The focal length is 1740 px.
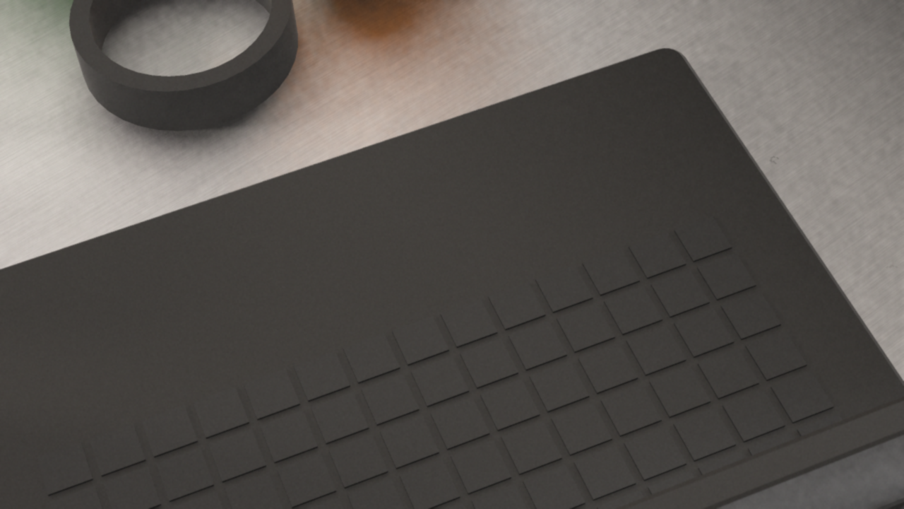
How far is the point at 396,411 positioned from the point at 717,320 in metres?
0.121

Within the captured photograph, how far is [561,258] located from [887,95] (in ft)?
0.531

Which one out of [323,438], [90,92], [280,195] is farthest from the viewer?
[90,92]

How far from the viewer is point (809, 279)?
0.641 metres

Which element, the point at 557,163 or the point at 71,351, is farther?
the point at 557,163

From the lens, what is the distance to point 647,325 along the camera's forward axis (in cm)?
63.1

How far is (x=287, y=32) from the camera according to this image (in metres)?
0.717

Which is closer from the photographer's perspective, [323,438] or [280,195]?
[323,438]

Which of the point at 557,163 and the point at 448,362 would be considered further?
the point at 557,163

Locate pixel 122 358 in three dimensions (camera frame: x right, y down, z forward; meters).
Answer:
(-0.120, 0.038, 0.633)

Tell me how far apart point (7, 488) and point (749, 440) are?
0.257 m

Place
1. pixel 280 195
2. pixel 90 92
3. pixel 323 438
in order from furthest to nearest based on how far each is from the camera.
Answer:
1. pixel 90 92
2. pixel 280 195
3. pixel 323 438

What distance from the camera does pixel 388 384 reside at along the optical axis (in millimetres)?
620

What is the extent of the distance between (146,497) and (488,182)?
0.180 meters

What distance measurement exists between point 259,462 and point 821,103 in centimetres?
27.5

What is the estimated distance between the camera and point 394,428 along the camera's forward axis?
23.99 inches

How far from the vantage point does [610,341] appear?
2.061ft

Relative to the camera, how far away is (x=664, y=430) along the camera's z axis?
604mm

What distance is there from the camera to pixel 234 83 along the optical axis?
70.2 cm

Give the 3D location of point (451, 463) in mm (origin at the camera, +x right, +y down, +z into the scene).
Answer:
(0, 72, 601)

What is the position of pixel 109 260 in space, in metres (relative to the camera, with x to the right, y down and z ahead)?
(-0.130, 0.002, 0.660)

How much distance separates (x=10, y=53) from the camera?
744 mm

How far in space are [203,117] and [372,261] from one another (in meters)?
0.107
